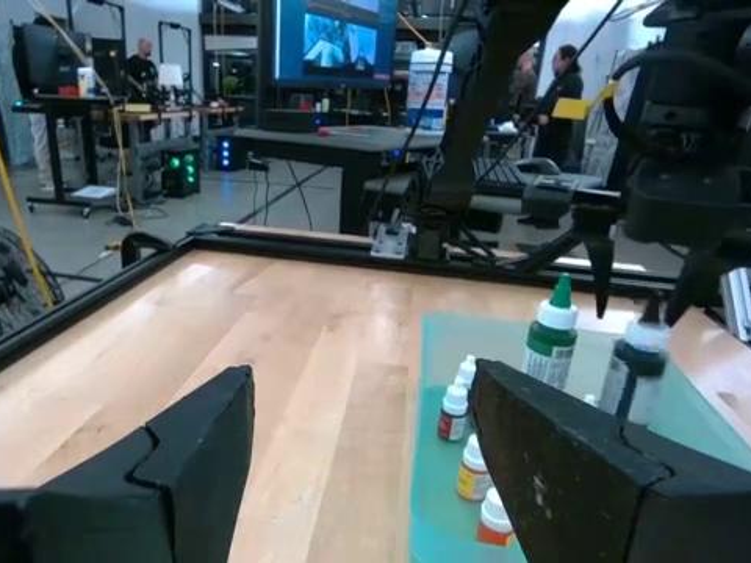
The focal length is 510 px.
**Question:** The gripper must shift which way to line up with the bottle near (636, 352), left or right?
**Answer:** right

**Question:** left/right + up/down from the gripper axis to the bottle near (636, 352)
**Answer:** right 21.6 cm, then down 10.8 cm

